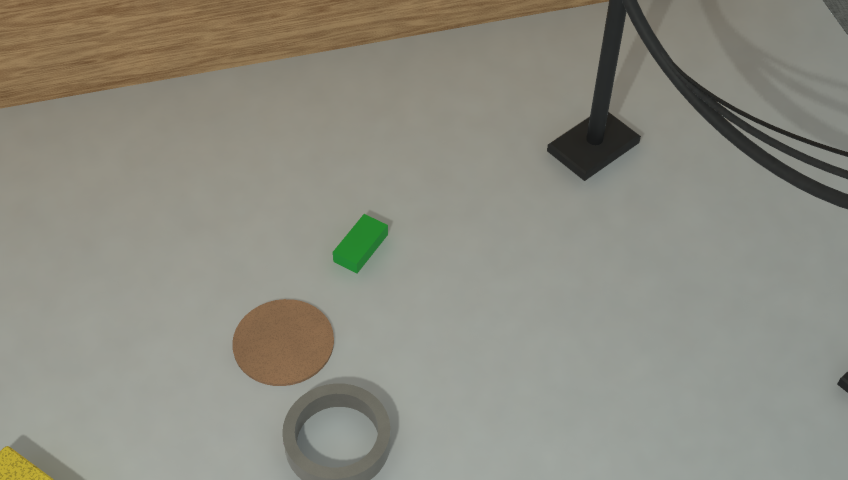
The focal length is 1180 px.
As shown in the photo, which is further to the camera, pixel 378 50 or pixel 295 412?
pixel 378 50

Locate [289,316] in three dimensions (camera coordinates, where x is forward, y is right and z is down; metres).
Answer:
(1.175, -0.134, 0.076)

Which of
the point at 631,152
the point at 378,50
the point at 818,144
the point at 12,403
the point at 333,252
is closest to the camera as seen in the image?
the point at 818,144

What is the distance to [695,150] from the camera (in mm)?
1323

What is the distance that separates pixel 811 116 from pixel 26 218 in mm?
883

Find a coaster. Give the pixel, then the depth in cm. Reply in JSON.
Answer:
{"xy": [283, 342], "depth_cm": 115.6}

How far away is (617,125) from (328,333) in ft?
1.362

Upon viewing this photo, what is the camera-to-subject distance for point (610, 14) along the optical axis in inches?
45.76

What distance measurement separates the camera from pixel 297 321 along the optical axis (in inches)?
46.12

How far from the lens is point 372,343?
3.808ft

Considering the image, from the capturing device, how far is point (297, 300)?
3.895 ft

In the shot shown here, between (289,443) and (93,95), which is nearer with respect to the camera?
(289,443)

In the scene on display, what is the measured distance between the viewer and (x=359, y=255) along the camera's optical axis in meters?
1.207

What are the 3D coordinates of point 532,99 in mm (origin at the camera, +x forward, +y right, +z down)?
(1371, 126, -163)

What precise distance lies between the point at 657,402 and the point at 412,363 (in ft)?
0.778

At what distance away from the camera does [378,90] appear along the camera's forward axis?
137.8cm

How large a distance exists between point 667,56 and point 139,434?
2.028 ft

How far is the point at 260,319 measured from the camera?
1.173 metres
